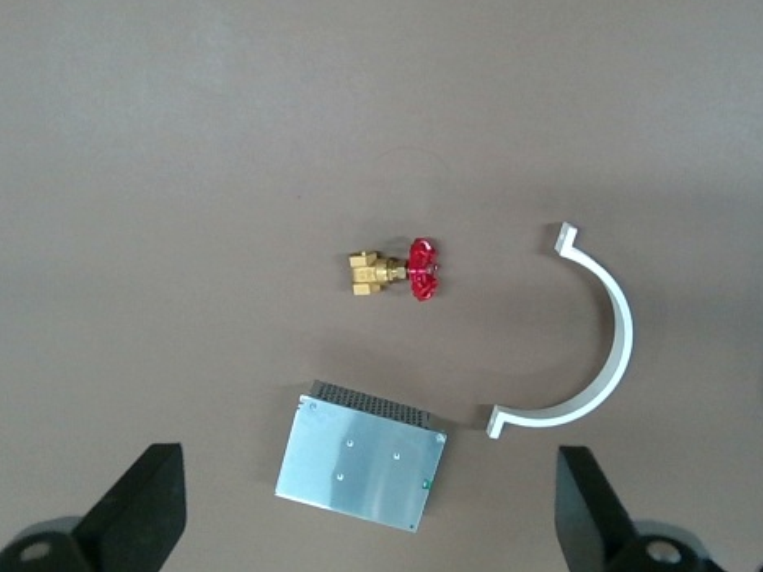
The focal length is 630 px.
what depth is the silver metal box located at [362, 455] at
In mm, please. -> 544 mm.
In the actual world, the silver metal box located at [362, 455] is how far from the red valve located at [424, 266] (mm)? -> 175 mm.
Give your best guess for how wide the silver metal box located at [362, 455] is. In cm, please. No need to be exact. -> 13 cm.
